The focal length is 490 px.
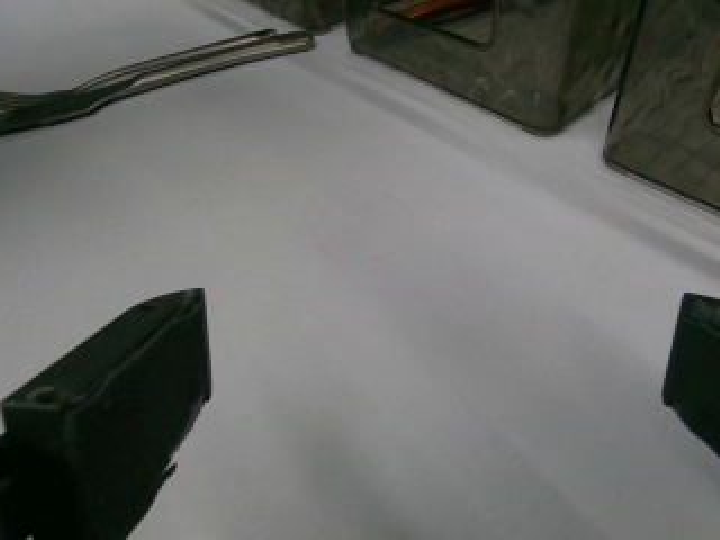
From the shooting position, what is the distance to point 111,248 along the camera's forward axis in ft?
0.682

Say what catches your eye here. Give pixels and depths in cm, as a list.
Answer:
- fork (14, 100): 30.0 cm

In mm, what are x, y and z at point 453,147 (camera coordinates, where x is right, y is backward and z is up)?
(42, -215, 54)

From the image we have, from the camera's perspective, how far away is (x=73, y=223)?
0.223m

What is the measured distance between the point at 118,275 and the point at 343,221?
91mm

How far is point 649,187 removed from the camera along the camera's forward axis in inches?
7.05

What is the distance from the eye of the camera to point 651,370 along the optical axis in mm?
133

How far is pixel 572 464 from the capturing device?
0.397 feet

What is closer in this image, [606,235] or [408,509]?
[408,509]

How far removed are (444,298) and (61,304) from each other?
14.4cm

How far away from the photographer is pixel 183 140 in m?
0.255

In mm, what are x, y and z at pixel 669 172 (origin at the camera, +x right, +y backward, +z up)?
(118, -179, 37)

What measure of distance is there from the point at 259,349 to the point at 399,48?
7.22 inches

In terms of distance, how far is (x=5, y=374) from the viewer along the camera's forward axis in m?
0.173

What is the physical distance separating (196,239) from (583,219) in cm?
15.1

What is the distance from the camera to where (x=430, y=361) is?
0.148m

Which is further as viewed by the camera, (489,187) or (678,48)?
(489,187)

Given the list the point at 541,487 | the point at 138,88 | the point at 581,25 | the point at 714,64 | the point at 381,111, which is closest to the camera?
the point at 541,487
